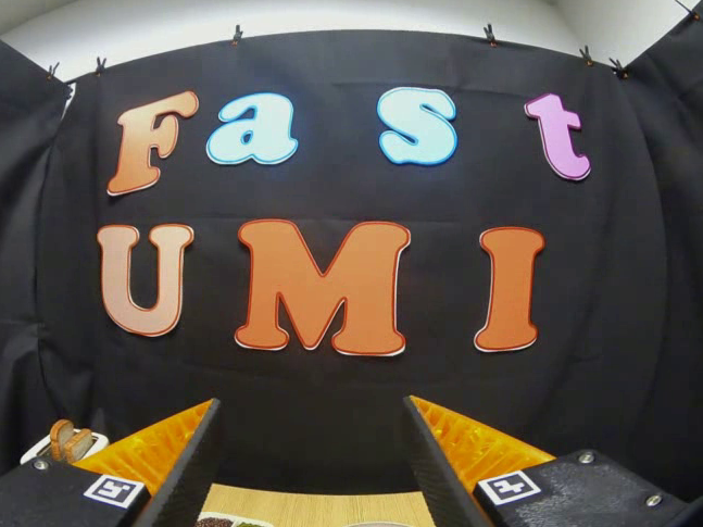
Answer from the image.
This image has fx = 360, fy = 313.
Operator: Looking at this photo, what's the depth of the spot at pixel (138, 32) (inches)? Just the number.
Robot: 32.3
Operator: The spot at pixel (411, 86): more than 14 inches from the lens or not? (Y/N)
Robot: Y
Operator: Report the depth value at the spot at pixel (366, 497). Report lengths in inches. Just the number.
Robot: 24.2
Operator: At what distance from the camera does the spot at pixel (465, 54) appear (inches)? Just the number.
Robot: 29.0
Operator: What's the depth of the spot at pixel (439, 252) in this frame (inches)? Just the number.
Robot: 27.6
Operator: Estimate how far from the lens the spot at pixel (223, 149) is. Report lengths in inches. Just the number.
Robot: 29.1
